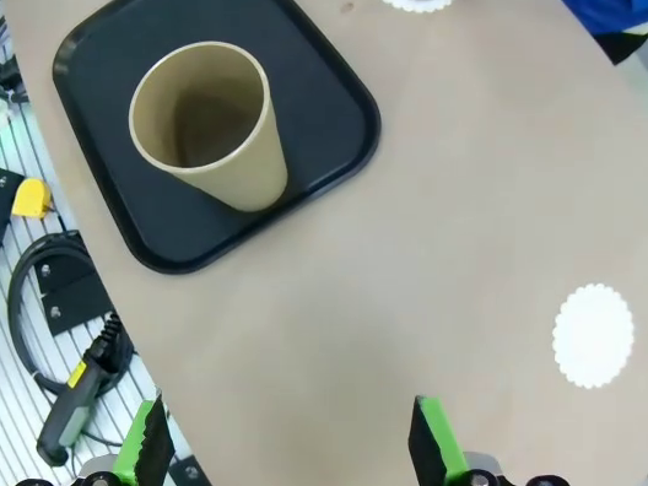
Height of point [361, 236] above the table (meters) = 0.000
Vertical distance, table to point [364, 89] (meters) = 0.017
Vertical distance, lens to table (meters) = 0.388
